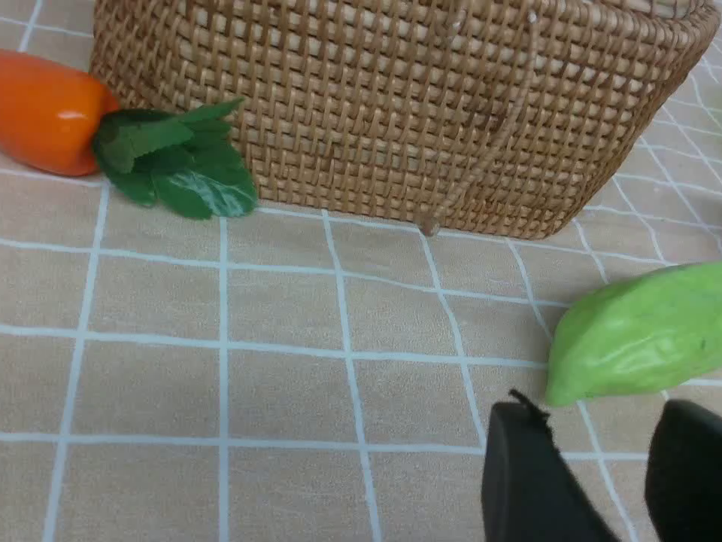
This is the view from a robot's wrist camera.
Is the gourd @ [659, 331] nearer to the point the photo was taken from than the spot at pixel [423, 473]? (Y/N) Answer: N
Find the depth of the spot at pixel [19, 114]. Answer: 25.7 centimetres
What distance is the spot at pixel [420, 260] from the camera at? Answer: 31.4 centimetres
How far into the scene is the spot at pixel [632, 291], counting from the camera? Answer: 27.8 centimetres
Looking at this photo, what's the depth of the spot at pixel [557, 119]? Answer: 29.4 centimetres
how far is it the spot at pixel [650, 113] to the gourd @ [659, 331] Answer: 10.4 centimetres
